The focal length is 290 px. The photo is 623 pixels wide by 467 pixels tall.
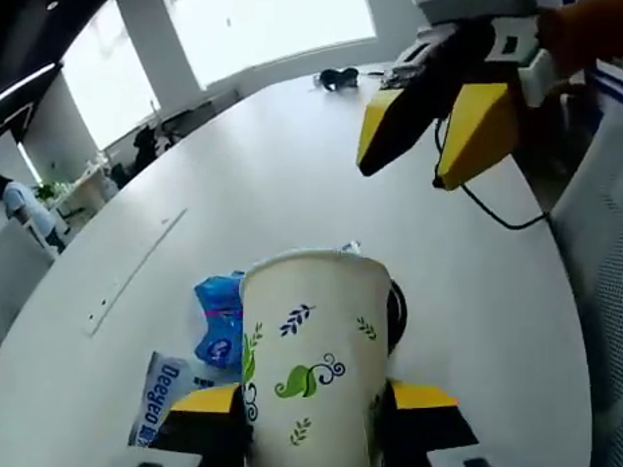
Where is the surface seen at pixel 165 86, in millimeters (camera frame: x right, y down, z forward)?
(-1553, -1656, 2512)

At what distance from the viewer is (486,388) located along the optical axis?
0.148 meters

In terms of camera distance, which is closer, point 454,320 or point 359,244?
point 454,320

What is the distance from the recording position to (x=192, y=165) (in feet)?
2.418

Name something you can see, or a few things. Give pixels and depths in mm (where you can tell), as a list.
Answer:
- blue-and-white tissue pack (163, 399): 191 mm
- black cable (506, 224)
- white paper cup (310, 352): 85 mm
- white table (250, 177): 525 mm

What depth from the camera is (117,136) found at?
312.6cm

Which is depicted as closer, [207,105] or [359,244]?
[359,244]

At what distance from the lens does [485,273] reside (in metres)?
0.223

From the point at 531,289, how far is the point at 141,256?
1.774 ft

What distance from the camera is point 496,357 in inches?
6.39

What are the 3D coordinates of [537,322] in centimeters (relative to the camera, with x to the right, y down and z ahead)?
(18.5, 6.5, 16.8)

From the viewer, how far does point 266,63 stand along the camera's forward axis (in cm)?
219.9

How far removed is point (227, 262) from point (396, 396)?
29.0 cm

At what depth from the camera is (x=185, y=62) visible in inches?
90.33

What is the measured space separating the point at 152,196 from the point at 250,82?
83.90 inches

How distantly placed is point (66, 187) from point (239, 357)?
11.999 feet

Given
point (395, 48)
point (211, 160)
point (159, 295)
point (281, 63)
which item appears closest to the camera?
point (159, 295)

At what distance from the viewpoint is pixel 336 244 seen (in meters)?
0.308
